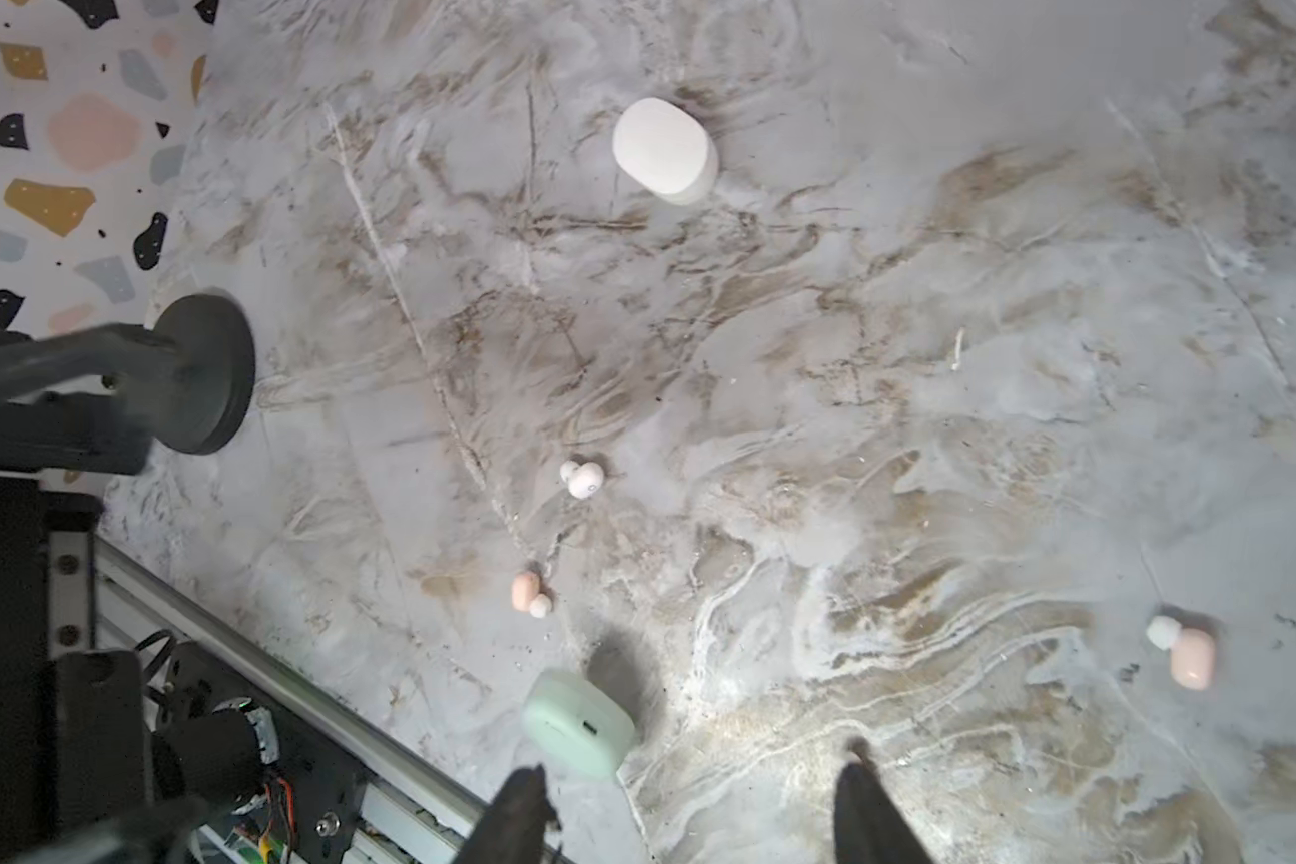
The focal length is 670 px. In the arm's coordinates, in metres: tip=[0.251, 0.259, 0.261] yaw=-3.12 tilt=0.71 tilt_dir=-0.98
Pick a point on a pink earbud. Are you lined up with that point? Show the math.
Pink earbud: at (1193, 657)
Where the gripper would land if it went straight down: (903, 588)
Offset right in the image ~ 0.110 m
Offset up in the image ~ -0.018 m
Image right, in the arm's axes = (cos(yaw), sin(yaw)) = (cos(-3.12), sin(-3.12)) = (-1.000, -0.022)
Image up, in the arm's axes = (-sin(yaw), cos(yaw)) = (0.022, -1.000)
Move = offset right * image right + offset up * image up = 0.110 * (-1.000, -0.022) + (-0.018) * (0.022, -1.000) = (-0.110, 0.016) m
Target = tip + move = (0.251, 0.259) + (-0.110, 0.016) = (0.141, 0.275) m
Length of the move = sqrt((-0.110)**2 + 0.016**2) = 0.111 m
Lined up (within 0.02 m)? 0.111 >= 0.02, so no
